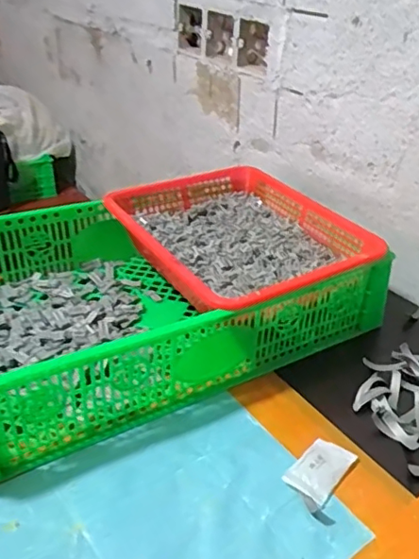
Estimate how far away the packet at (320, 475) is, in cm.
48.1
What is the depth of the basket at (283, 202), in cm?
68.1
